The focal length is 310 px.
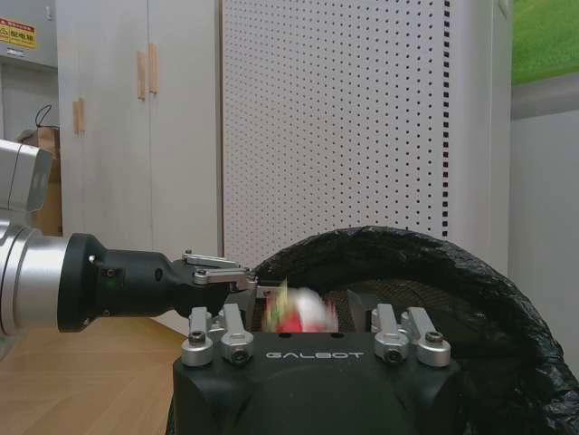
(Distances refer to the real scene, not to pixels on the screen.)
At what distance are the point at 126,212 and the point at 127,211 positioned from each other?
0.033 feet

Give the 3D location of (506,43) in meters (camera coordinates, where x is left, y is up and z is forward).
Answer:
(-0.366, 0.267, 0.521)

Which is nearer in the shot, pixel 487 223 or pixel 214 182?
pixel 487 223

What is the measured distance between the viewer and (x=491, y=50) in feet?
1.48

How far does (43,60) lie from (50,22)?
25.8 centimetres

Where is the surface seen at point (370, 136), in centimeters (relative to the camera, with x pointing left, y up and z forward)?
(-12.5, 10.1, 47.1)

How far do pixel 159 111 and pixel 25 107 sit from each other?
1784 millimetres

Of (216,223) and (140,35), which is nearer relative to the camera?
(216,223)

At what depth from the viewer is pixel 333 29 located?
0.53 meters

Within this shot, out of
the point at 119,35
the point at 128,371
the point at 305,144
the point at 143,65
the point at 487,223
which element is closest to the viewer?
the point at 487,223

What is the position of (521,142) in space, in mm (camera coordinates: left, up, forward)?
(-528, 137, 700)

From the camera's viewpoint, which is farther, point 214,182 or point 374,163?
point 214,182

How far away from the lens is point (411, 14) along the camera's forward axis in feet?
1.43

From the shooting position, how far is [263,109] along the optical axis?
639mm

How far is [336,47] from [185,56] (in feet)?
1.57

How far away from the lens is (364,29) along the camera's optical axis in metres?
0.48

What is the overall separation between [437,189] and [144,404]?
76.8 centimetres

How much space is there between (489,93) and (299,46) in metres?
0.33

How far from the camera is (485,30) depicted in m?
0.42

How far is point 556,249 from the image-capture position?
0.65 metres

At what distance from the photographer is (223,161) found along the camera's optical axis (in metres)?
0.74

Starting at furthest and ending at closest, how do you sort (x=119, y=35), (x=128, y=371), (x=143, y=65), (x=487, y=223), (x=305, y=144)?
(x=119, y=35) → (x=143, y=65) → (x=128, y=371) → (x=305, y=144) → (x=487, y=223)

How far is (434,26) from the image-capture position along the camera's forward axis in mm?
412
